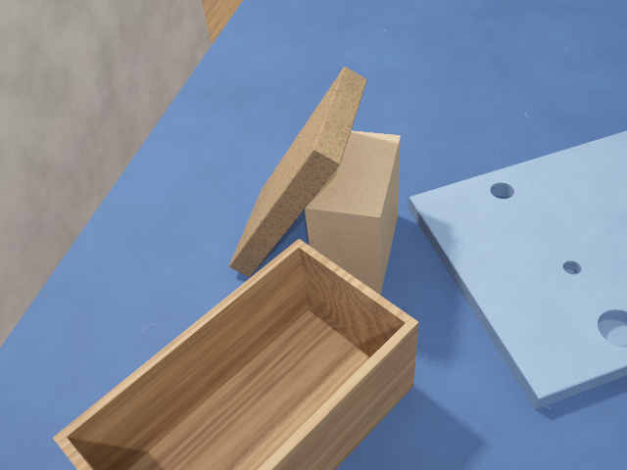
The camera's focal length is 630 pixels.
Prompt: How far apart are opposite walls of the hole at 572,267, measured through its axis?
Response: ~8 millimetres

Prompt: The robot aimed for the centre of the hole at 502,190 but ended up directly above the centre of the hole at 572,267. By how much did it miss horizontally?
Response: ~59 millimetres

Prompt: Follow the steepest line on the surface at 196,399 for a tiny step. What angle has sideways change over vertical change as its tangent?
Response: ~0°

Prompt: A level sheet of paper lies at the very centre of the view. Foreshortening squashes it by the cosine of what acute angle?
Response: ~42°

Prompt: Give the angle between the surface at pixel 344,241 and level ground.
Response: ~90°

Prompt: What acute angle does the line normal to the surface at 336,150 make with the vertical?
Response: ~32°

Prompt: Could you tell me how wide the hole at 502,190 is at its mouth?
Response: ~13 millimetres

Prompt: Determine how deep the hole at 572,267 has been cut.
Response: ~7 millimetres

